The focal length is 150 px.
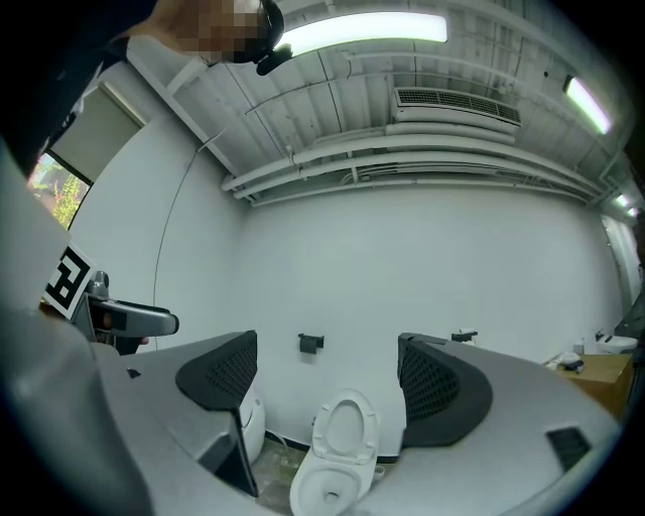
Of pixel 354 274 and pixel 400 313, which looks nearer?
pixel 400 313

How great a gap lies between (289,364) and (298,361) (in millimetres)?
88

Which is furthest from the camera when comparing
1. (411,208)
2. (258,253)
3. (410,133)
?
(258,253)

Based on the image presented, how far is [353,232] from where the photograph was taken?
1.339 metres

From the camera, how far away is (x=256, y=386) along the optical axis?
1.059 meters

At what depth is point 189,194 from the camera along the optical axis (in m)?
1.097

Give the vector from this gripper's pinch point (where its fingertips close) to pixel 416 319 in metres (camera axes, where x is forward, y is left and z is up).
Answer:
(0.844, -0.665, -0.372)

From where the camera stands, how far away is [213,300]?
1.353 m

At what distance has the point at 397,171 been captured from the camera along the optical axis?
1.329m

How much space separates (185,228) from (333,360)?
169.2 centimetres

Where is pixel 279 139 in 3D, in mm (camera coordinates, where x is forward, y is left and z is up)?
(1308, 472, 1270)

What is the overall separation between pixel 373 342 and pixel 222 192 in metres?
2.123

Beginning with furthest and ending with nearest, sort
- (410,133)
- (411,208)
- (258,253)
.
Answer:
(258,253), (411,208), (410,133)

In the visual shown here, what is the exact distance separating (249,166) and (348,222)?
142.2cm

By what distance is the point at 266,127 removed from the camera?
45.65 inches

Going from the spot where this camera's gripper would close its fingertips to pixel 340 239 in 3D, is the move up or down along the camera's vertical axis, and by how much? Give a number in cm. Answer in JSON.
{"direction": "up", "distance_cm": 24.5}

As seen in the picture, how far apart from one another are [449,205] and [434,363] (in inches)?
67.29

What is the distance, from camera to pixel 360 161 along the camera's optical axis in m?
1.175

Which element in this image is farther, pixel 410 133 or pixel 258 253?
pixel 258 253

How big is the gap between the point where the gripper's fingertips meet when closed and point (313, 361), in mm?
1181

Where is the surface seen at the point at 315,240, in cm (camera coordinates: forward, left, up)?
(141.8, 8.3, 19.2)

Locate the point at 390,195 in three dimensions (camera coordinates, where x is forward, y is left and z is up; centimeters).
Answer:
(137.7, -65.7, 65.7)

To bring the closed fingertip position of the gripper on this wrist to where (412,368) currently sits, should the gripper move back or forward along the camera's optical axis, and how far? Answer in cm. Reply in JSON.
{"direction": "back", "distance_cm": 4.8}

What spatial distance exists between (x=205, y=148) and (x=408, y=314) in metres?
2.493

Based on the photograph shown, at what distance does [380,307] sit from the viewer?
3.461 ft

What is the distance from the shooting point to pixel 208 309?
4.192 feet
